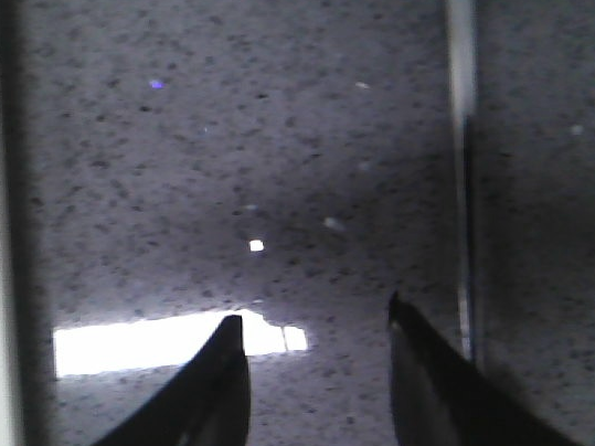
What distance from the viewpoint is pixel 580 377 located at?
7.46 inches

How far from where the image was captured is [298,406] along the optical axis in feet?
0.642

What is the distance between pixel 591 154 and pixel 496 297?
0.192 feet

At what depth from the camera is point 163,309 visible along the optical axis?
0.196 meters

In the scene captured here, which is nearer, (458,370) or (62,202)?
(458,370)

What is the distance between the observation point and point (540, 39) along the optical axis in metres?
0.182

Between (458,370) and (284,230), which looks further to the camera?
(284,230)

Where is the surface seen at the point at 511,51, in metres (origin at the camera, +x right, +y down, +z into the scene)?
(0.073, -0.059, 0.183)

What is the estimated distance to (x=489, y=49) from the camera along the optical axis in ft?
0.602

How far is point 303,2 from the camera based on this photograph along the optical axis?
7.31 inches

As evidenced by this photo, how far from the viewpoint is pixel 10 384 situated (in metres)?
0.189

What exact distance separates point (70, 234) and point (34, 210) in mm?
15

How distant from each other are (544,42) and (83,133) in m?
0.162

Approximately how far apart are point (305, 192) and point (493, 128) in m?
0.069

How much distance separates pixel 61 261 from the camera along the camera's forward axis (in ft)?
0.645

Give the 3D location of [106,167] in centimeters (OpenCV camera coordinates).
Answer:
(-6.7, -2.0, 19.3)

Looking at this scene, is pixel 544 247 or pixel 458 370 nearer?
pixel 458 370

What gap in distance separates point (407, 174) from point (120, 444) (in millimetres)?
139

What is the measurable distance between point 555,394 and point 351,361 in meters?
0.071

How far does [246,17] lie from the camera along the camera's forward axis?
18.7 centimetres

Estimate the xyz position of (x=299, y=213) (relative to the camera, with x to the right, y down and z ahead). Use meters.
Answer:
(0.001, -0.003, 0.191)
